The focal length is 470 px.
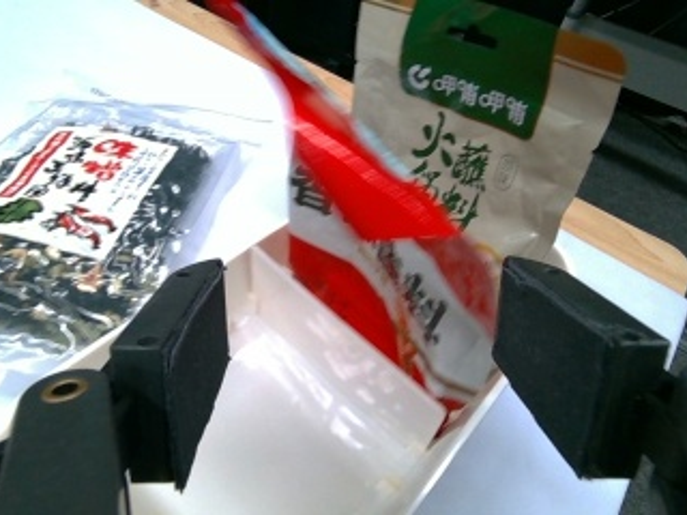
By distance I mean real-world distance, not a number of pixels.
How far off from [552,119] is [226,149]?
0.253 meters

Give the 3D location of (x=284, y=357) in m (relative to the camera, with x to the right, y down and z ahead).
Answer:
(-0.034, 0.057, 0.267)

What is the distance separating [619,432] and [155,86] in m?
0.466

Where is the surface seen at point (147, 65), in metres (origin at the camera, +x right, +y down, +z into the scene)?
(-0.197, -0.193, 0.457)

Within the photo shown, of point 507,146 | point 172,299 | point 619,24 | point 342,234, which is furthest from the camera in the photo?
point 619,24

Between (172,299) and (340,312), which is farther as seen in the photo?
(340,312)

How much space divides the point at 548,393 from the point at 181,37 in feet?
1.767

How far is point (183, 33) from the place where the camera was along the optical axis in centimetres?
50.9

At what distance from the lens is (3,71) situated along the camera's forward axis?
0.420 metres

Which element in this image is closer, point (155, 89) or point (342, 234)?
point (342, 234)

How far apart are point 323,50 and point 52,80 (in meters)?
1.459

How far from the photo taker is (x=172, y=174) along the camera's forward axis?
1.082ft

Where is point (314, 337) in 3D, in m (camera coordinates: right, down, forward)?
(-0.016, 0.043, 0.248)

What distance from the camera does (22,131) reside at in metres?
0.350

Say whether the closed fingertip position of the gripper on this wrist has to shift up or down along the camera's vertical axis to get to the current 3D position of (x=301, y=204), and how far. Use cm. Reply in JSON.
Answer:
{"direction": "up", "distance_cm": 3.3}

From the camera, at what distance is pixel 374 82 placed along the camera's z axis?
0.247 m

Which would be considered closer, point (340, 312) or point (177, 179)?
point (340, 312)

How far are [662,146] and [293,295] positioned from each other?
1.966 metres

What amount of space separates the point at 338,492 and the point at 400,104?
7.77 inches

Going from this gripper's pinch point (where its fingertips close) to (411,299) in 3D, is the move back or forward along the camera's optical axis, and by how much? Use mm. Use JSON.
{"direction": "forward", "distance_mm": 76}

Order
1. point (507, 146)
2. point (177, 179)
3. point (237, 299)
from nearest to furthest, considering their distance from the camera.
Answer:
point (507, 146) < point (237, 299) < point (177, 179)

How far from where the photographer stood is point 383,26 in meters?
0.228

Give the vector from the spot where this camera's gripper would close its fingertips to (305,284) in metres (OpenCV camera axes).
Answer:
(-0.025, 0.008, 0.148)

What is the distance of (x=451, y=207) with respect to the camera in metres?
0.246

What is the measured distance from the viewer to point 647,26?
1526 mm

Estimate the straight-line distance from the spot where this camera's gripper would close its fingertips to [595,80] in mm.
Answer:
123

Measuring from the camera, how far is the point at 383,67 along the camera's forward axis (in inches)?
9.39
